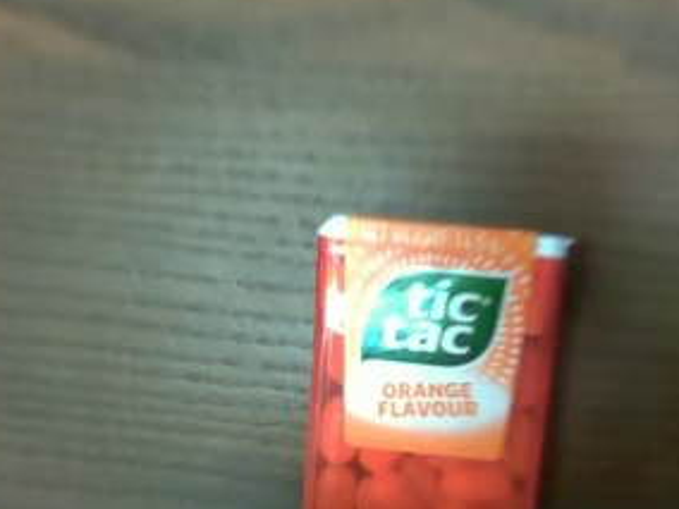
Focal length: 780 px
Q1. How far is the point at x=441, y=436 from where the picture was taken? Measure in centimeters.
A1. about 11.7 centimeters

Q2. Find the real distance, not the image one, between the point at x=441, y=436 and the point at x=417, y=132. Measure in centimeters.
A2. about 4.9 centimeters

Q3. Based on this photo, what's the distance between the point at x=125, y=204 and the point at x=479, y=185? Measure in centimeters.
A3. about 6.0 centimeters

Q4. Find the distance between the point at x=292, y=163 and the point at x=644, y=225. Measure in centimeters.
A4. about 5.9 centimeters

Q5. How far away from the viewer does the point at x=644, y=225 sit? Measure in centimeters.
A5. about 12.1 centimeters

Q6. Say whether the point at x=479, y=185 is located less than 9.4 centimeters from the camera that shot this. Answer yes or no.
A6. no

